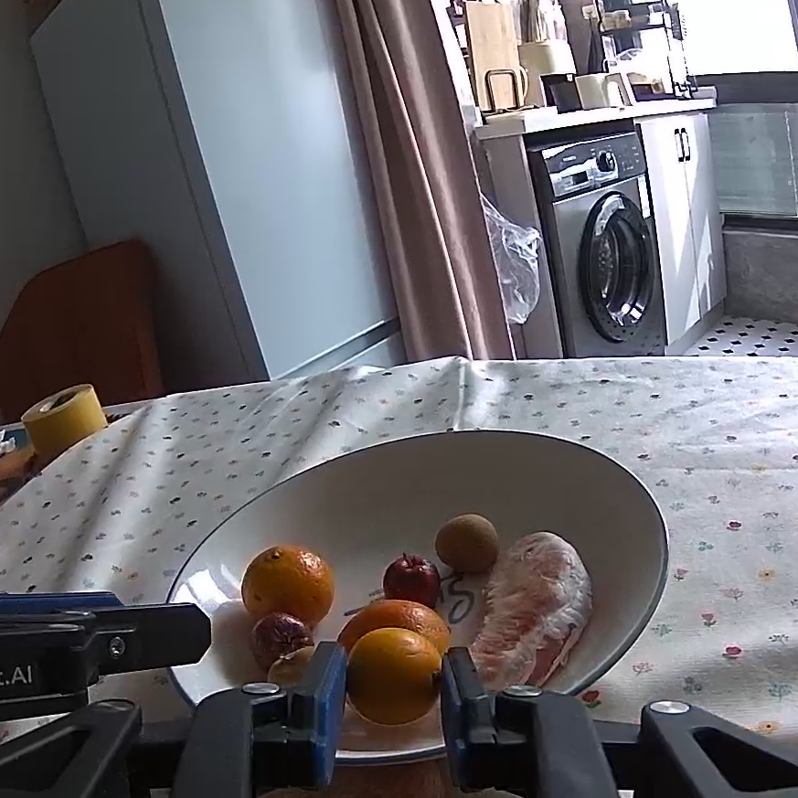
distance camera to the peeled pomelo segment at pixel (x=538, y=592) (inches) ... 9.9
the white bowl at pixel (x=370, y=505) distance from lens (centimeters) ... 35.0
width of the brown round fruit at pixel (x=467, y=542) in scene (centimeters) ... 2.9
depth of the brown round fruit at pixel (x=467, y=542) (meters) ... 0.300
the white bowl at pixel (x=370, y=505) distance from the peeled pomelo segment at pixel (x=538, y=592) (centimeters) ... 12.2
